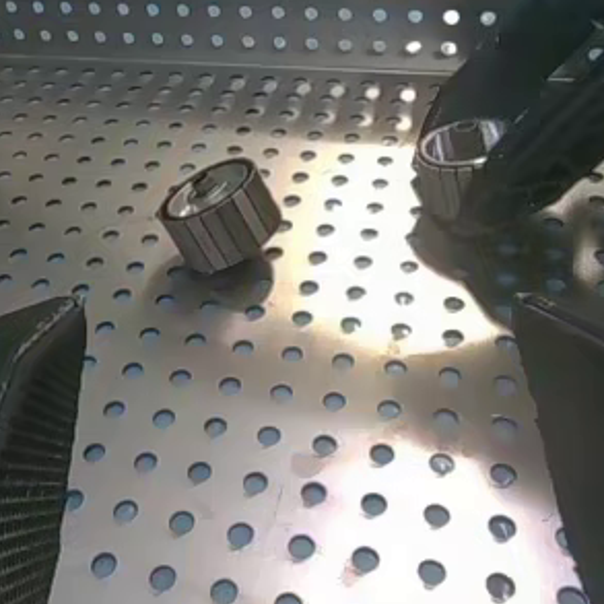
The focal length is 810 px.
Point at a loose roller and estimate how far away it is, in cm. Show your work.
Position in the image: (217, 215)
Endpoints: (174, 241), (270, 193)
Apparent size = √((270 − 174)² + (241 − 193)²) = 107 px
Physical size ≈ 3.5 cm
Depth = focal length × physical size ÷ apparent size = 810 × 3.5 ÷ 107 = 26.5 cm
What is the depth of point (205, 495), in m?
0.206
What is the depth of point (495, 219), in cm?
25.7
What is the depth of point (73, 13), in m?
0.397
